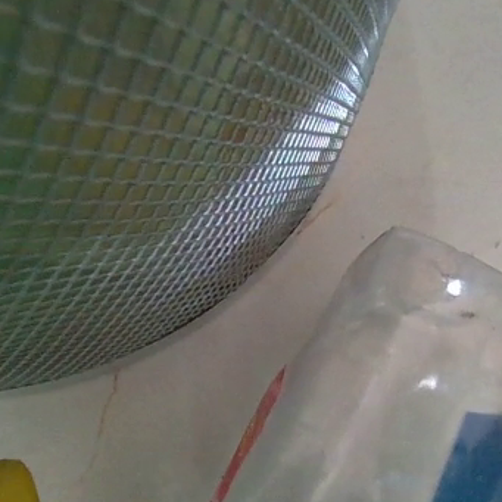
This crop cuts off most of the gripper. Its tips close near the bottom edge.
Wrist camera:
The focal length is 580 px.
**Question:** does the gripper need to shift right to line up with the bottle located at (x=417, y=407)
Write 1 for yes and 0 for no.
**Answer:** 1

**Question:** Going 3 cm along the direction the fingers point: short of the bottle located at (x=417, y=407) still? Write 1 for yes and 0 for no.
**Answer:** 0

